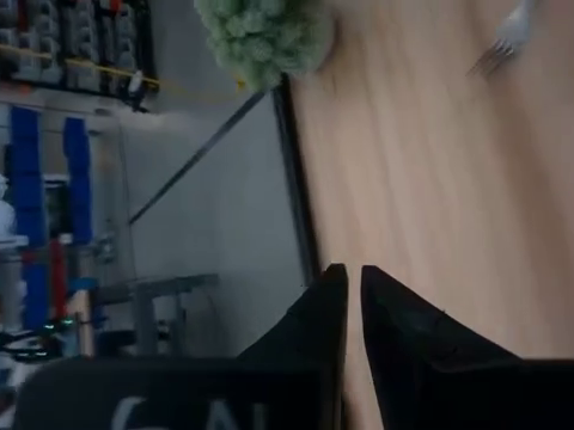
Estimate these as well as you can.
Input: How far is the surface at column 195, row 80 from where the picture was taken, in meters?
Output: 3.28 meters
Input: Tell me the distance between the camera and the surface at column 92, row 32. Use meters.
Output: 4.05 meters
Input: Which of the surface at column 269, row 217 or the surface at column 416, row 373 is the shorter distance from the camera?
Output: The surface at column 416, row 373
Input: Depth ordering question: the surface at column 194, row 108 in front of the surface at column 258, row 313 relative to the camera? Reply YES or NO.
Output: NO
